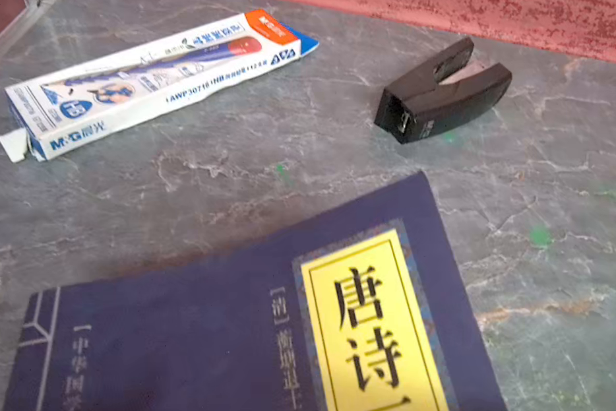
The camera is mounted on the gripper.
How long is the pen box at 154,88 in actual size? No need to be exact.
187 mm
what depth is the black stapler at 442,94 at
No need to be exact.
291 mm
